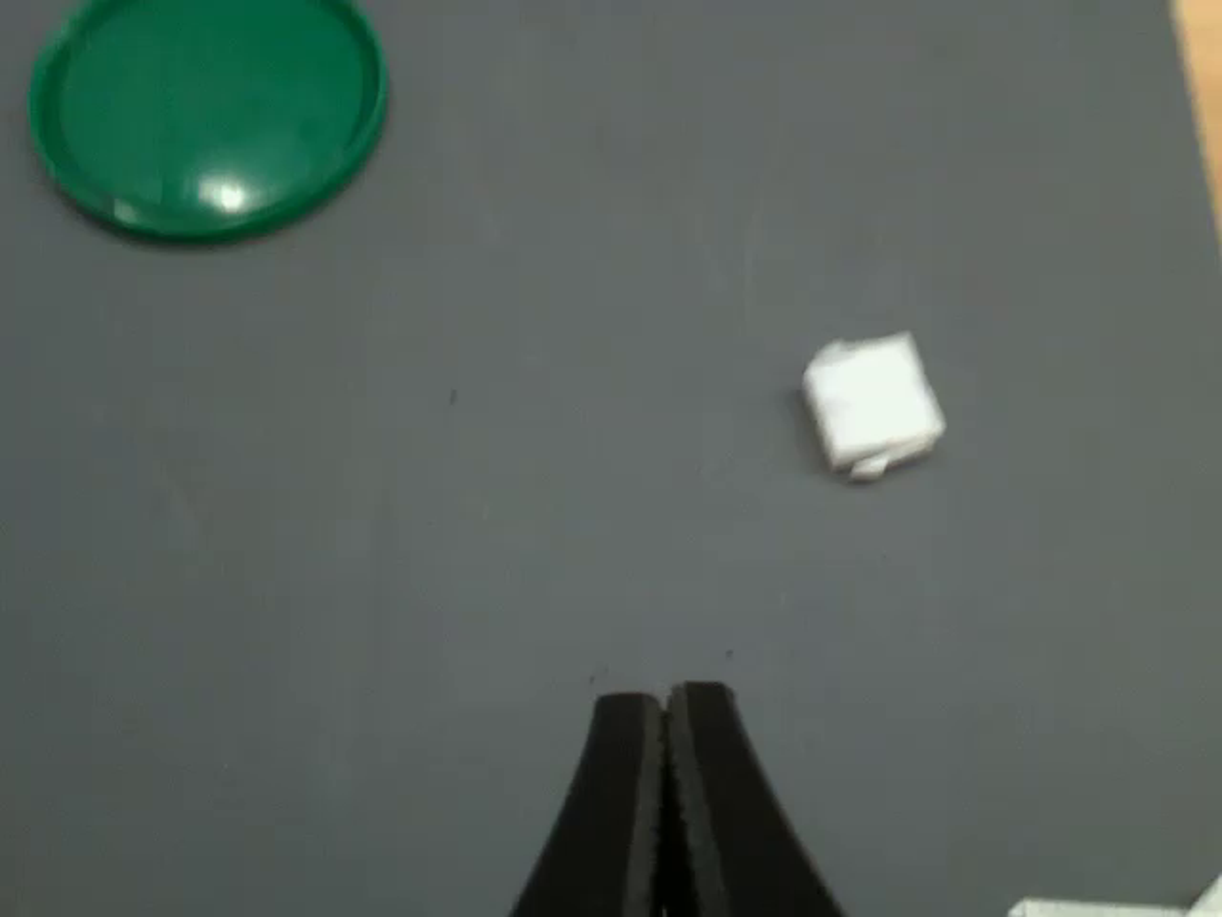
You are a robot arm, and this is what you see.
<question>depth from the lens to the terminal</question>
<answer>25.5 cm.</answer>
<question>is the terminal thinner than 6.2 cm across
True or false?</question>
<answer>True.</answer>
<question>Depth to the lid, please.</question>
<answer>29.3 cm.</answer>
